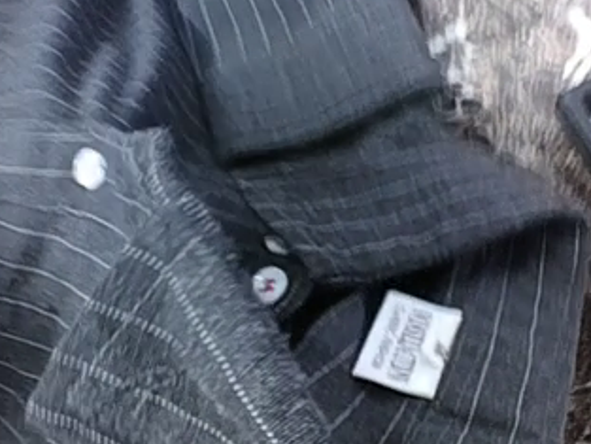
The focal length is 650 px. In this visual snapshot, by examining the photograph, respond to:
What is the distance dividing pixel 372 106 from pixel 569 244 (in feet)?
0.278

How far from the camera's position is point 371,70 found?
0.235m

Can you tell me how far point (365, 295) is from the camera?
0.197 meters

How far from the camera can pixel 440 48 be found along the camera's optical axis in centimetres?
26.6

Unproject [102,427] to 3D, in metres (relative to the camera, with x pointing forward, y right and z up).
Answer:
(0.153, -0.048, -0.052)

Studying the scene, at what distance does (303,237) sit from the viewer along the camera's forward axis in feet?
0.682

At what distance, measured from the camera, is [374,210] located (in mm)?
213

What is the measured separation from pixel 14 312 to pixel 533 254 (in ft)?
0.591

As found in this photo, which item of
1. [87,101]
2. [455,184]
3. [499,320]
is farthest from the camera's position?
[87,101]

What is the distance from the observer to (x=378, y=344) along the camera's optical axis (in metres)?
0.184

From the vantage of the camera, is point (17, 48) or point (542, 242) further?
point (17, 48)

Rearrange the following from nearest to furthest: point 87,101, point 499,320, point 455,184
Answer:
point 499,320 < point 455,184 < point 87,101

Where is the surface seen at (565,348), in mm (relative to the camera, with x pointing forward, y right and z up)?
(182, 81, -40)

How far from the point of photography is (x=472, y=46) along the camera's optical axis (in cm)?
26.2

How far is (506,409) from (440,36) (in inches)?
6.55

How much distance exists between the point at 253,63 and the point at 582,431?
18.5cm

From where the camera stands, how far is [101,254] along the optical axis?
21.2 cm

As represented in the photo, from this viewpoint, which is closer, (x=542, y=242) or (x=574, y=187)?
(x=542, y=242)

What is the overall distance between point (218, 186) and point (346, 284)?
0.057 metres

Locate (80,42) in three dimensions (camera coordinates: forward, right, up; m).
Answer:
(0.260, -0.093, 0.075)

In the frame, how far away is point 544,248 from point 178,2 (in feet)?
0.616

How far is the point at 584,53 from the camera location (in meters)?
0.247
